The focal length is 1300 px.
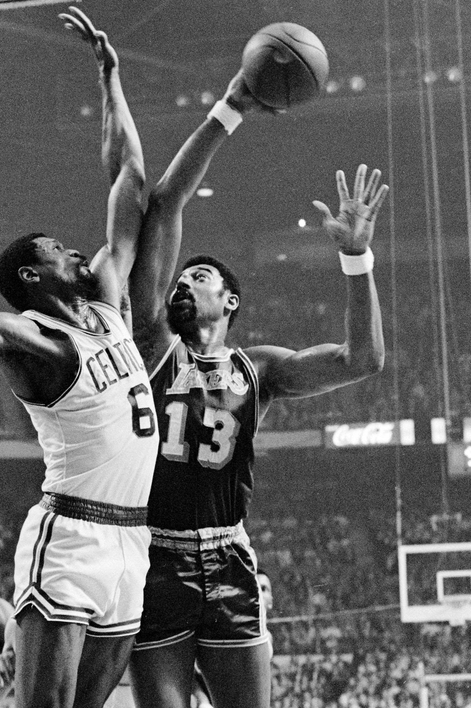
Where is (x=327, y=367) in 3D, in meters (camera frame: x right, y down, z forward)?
(0.32, 0.05, 4.60)

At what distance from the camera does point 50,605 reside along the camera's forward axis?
386 cm

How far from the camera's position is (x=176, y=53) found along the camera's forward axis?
25045 mm

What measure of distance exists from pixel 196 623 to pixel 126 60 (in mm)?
22001

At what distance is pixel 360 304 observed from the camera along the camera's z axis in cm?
455

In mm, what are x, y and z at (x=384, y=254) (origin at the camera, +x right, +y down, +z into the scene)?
(3106, -2078, 27376)

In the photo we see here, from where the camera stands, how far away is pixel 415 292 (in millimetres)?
27183

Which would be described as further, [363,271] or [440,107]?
[440,107]

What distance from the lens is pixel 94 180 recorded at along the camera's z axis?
26040mm

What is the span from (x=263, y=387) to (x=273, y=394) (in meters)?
0.05

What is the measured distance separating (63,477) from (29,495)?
23.2 m

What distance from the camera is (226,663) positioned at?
424 centimetres

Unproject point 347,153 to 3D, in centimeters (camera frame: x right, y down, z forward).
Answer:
(225, -405, 2661)

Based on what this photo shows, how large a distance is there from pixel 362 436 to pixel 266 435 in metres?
2.05

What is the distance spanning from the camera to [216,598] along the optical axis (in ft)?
14.1

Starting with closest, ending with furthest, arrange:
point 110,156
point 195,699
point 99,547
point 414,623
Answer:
point 99,547, point 110,156, point 195,699, point 414,623

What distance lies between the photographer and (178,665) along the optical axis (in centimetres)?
423

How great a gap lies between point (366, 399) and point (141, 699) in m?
22.8

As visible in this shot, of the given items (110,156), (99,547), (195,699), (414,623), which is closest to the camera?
(99,547)

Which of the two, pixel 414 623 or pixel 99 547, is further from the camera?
pixel 414 623

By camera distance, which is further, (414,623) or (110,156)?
(414,623)

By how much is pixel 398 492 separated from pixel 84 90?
32.5 feet

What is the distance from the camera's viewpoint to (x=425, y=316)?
27175 mm
